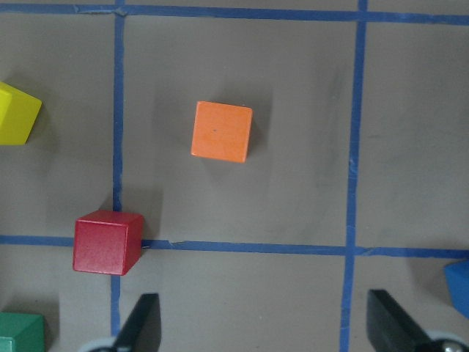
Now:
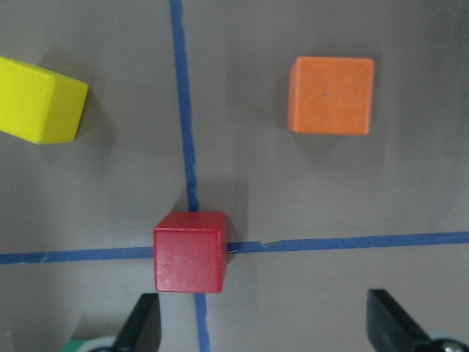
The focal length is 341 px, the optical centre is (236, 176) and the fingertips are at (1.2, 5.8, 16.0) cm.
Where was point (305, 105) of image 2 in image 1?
[200, 137]
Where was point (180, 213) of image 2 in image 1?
[105, 211]
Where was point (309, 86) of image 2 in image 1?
[204, 123]
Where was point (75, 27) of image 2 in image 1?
[37, 55]
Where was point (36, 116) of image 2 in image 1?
out of view
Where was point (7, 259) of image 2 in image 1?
out of view
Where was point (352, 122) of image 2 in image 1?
[233, 152]
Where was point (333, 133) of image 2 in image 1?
[219, 159]
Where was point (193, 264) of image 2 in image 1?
[104, 251]
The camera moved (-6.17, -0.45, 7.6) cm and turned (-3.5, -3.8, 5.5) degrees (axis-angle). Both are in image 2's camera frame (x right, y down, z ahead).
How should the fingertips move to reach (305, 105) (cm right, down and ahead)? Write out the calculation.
Match in image 1: (200, 137)
Lens distortion: small
Without the rotation = (200, 137) rotated by (3.5, 3.8, -5.5) degrees = (218, 119)
Disparity in x = 218 - 305 = -87 px
Pixels from centre = 218 - 236 = -18 px
Depth = (focal length · move right - pixels from centre · move ahead) / disparity = (341 · (-6.17) - (-18) · 7.6) / (-87) = (-2103.97 - (-136.8)) / (-87) = -1967.17 / (-87) = 22.6 cm
Right of the camera = (x - centre x) · depth / focal length = (305 - 236) · 22.6 / 341 = 4.6 cm
Down from the camera = (y - centre y) · depth / focal length = (105 - 176) · 22.6 / 341 = -4.7 cm
Offset = (right, down, depth) - fingertips = (4.6, -4.7, 22.6) - (1.2, 5.8, 16.0) = (3.4, -10.5, 6.6) cm
Is that point where the fingertips would close? no
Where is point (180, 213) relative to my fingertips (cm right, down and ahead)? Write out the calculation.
Match in image 1: (105, 211)
Lens distortion: small
Without the rotation = (105, 211) rotated by (3.5, 3.8, -5.5) degrees = (134, 200)
Disparity in x = 134 - 180 = -46 px
Pixels from centre = 134 - 236 = -102 px
Depth = (focal length · move right - pixels from centre · move ahead) / disparity = (341 · (-6.17) - (-102) · 7.6) / (-46) = (-2103.97 - (-775.2)) / (-46) = -1328.77 / (-46) = 28.9 cm
Right of the camera = (x - centre x) · depth / focal length = (180 - 236) · 28.9 / 341 = -4.7 cm
Down from the camera = (y - centre y) · depth / focal length = (213 - 176) · 28.9 / 341 = 3.1 cm
Offset = (right, down, depth) - fingertips = (-4.7, 3.1, 28.9) - (1.2, 5.8, 16.0) = (-5.9, -2.7, 12.9) cm
Is that point where the fingertips would close? no
